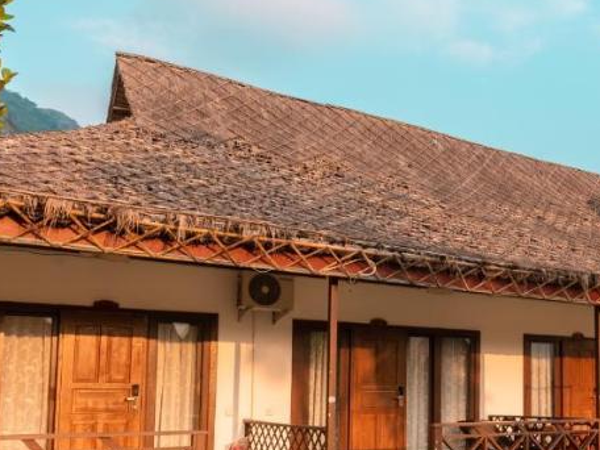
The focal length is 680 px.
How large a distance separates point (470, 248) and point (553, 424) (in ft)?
9.95

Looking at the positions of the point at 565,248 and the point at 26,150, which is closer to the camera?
the point at 26,150

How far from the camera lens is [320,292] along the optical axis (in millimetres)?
9958

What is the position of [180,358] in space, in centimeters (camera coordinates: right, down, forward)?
(-141, 177, 950)

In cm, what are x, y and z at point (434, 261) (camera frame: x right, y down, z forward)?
(153, 40, 764)

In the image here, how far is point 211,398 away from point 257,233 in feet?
10.5

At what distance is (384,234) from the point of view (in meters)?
8.21

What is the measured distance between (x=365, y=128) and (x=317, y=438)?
7.79 metres

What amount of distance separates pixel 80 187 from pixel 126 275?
2.19 metres

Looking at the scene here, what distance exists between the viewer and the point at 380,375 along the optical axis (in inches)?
402

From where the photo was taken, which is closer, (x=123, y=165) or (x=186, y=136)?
(x=123, y=165)

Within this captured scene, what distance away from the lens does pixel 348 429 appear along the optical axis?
32.6ft

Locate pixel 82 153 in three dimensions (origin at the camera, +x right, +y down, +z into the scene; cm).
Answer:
(-220, -70, 888)

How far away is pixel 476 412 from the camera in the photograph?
34.4ft

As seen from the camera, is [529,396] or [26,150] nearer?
[26,150]

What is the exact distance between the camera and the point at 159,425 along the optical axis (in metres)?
9.21

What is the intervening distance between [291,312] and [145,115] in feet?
12.4

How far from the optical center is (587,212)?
14464 millimetres

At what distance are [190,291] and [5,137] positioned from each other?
248cm

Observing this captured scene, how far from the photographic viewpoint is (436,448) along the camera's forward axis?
7.88m

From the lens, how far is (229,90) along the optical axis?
44.6ft
